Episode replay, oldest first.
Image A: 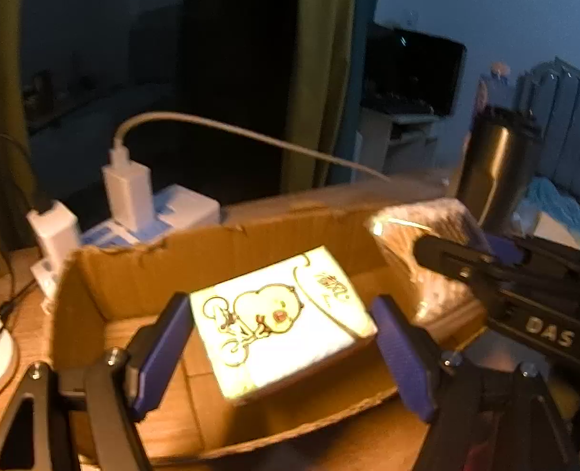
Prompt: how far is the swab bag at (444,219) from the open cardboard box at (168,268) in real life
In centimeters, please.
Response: 17.9 cm

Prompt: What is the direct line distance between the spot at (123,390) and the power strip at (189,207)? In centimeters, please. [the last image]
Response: 23.3 cm

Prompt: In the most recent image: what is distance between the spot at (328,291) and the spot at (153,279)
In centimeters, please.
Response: 12.3 cm

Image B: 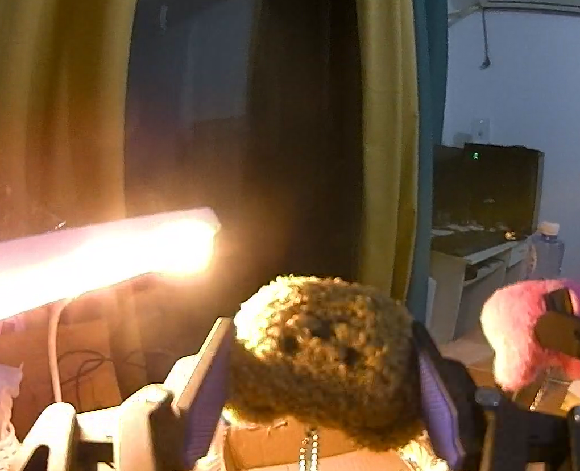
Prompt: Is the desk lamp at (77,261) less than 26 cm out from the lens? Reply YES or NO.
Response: YES

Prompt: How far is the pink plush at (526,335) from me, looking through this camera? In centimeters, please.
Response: 13.2 cm

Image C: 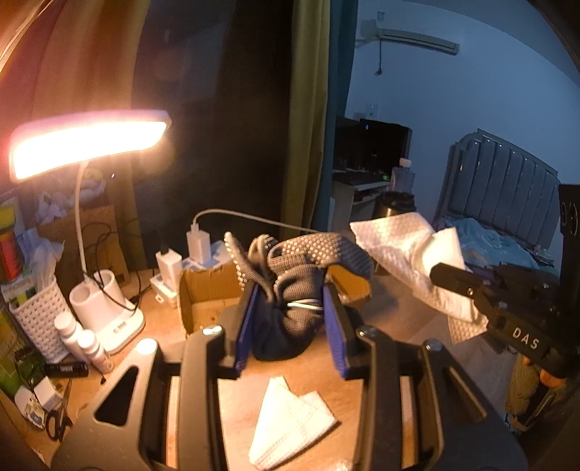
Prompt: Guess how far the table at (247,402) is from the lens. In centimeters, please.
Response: 20.3 cm

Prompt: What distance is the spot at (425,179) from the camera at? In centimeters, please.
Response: 172.5 cm

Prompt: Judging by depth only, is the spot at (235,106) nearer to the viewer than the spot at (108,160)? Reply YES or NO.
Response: NO

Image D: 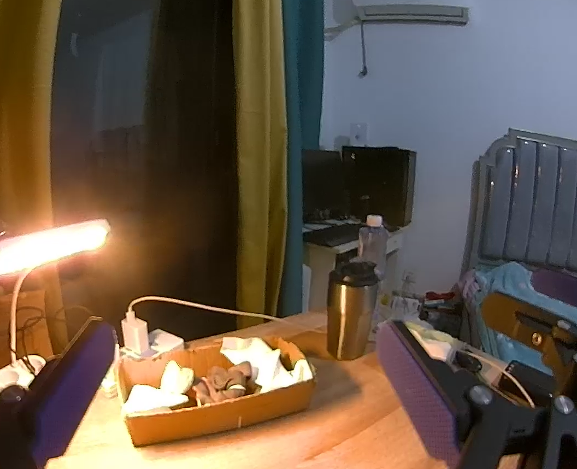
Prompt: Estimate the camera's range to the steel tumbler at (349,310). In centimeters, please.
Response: 55.5 cm

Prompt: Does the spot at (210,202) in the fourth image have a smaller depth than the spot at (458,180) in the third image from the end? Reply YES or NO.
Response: YES

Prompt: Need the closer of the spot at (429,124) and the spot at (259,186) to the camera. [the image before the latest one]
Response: the spot at (259,186)

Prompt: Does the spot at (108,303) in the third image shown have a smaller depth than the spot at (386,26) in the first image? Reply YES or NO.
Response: YES

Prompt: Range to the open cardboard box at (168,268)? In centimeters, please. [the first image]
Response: 17.7 cm

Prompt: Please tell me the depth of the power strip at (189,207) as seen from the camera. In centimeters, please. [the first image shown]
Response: 27.9 cm

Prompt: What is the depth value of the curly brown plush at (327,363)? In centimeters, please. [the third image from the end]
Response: 9.8 cm

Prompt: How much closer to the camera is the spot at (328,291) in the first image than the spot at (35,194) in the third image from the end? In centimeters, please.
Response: 24.6 cm

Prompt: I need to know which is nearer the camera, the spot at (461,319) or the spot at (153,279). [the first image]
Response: the spot at (461,319)

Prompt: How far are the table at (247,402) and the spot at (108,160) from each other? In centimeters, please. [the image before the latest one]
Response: 46.7 cm

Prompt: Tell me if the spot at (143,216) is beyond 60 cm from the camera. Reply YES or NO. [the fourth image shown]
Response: YES

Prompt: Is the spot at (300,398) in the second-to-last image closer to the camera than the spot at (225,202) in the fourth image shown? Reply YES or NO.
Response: YES

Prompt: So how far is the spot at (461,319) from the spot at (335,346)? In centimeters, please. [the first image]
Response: 10.5 cm

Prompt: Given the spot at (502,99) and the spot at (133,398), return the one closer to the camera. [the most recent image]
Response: the spot at (133,398)

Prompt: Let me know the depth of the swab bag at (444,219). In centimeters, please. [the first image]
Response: 16.4 cm

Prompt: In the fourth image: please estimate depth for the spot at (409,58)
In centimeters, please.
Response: 193.1 cm

